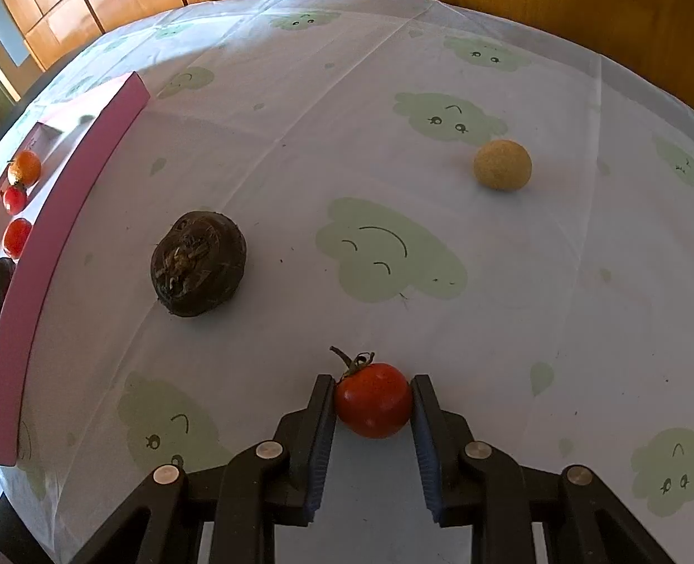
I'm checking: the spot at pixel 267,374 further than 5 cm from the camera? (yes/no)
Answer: Yes.
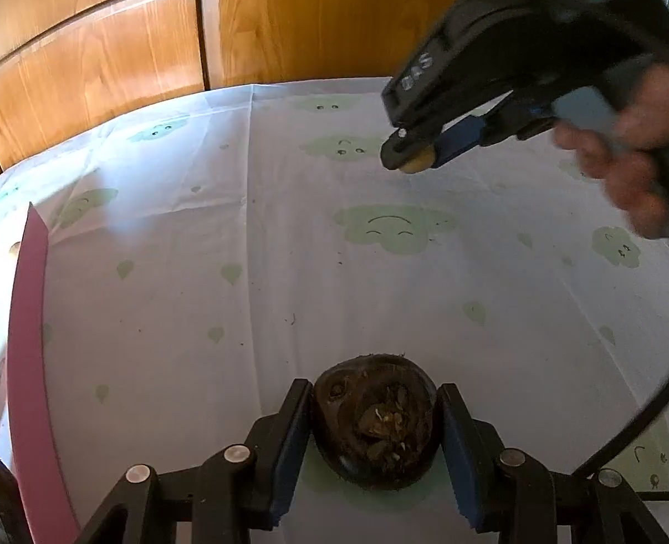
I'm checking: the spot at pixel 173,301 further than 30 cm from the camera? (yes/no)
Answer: No.
